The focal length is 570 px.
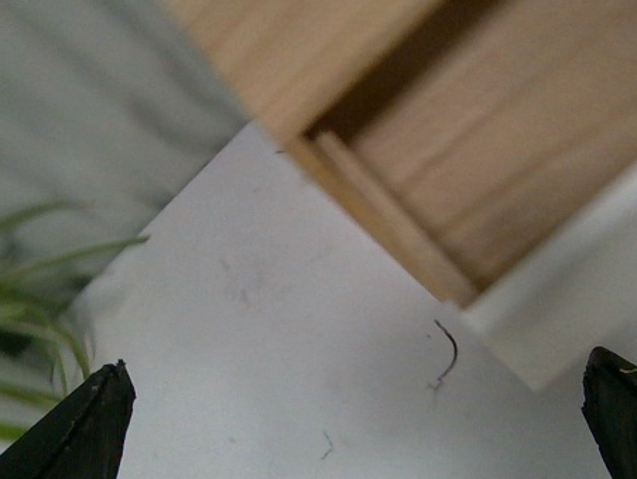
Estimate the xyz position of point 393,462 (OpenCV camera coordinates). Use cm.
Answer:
(5.0, 15.0, 38.2)

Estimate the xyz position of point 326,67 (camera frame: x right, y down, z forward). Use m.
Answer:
(0.004, -0.076, 0.248)

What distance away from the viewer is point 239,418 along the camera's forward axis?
469mm

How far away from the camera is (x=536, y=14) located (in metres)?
0.30

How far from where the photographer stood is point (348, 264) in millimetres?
480

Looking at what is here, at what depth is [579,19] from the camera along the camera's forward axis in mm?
290

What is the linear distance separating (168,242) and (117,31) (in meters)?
0.23

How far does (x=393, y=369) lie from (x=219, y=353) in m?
0.18

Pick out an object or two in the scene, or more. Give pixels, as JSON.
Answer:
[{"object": "small dark thread", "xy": [455, 352]}]

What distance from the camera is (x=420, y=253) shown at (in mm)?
222

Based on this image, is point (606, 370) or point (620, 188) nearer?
point (606, 370)

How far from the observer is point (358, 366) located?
16.93 inches

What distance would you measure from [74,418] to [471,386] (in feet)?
1.10

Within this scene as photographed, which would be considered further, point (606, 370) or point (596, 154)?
point (596, 154)

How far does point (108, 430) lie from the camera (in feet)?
0.29

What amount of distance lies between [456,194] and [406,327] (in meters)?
0.16

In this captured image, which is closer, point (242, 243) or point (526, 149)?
point (526, 149)

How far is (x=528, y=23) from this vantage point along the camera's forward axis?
304 mm
